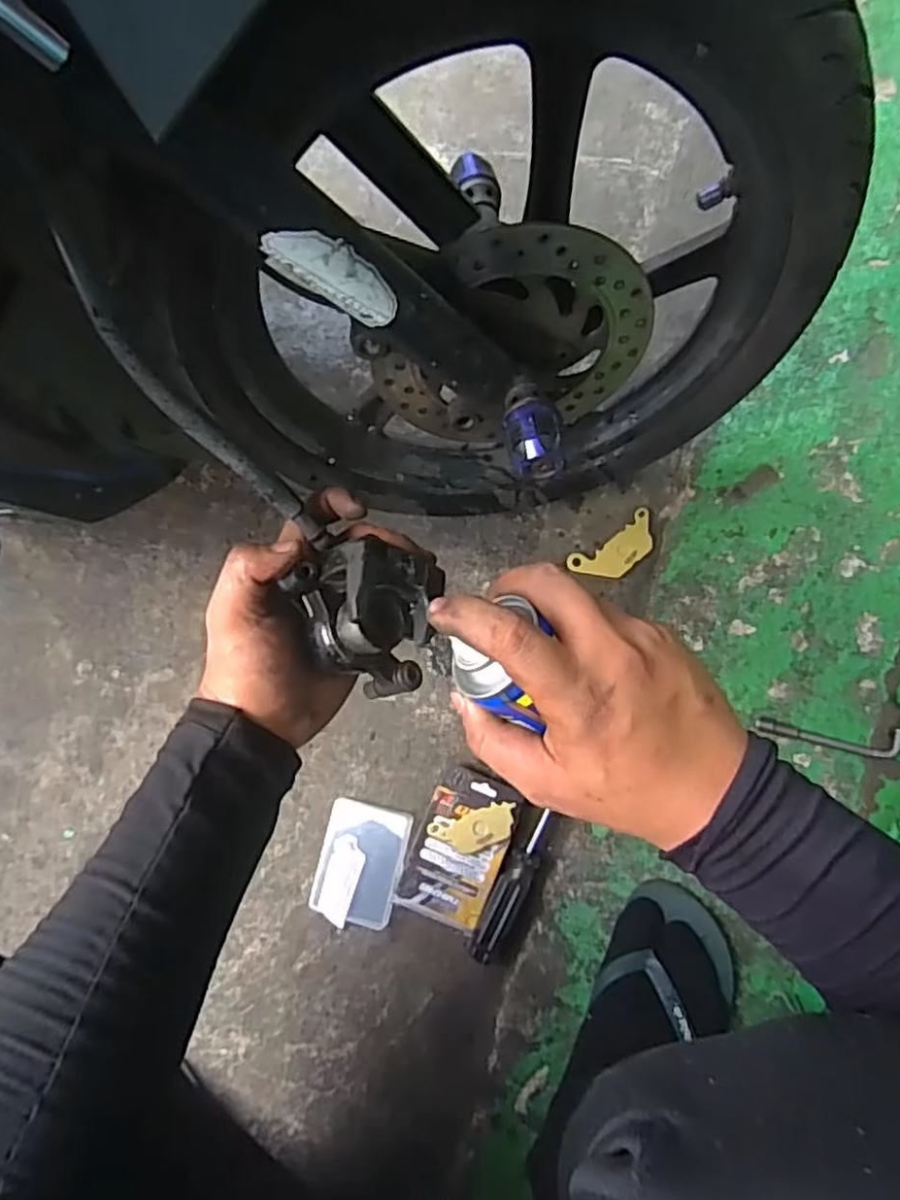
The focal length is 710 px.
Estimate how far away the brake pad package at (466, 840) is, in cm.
66.2
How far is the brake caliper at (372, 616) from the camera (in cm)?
38.1
